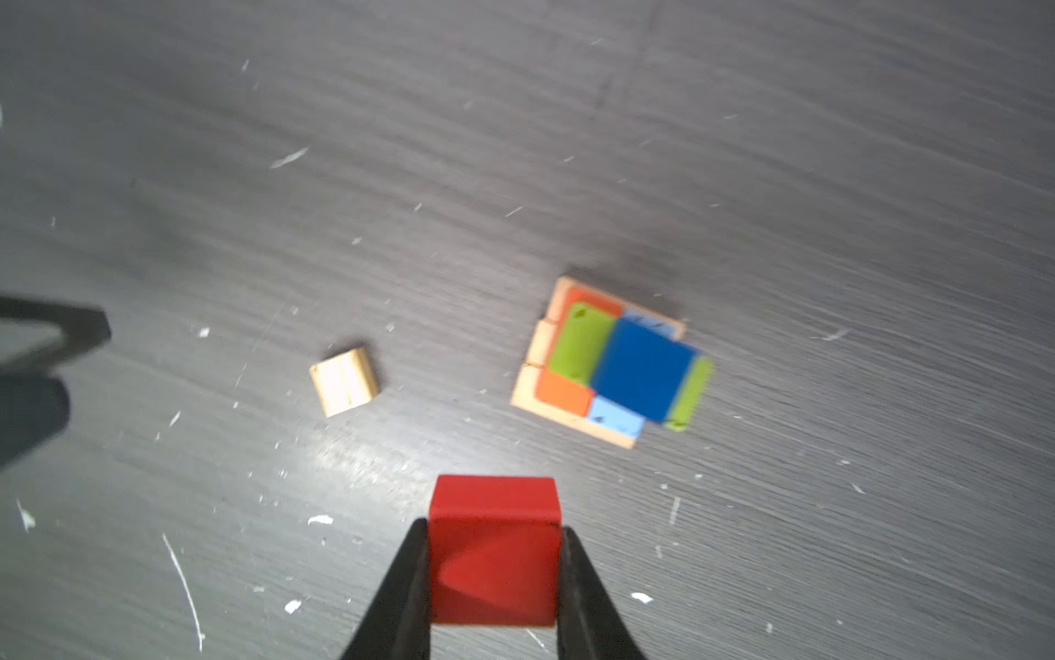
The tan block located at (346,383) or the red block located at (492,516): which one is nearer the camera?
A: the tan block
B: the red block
B
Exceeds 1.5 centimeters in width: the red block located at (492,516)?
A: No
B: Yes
B
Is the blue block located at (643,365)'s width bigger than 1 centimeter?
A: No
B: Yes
B
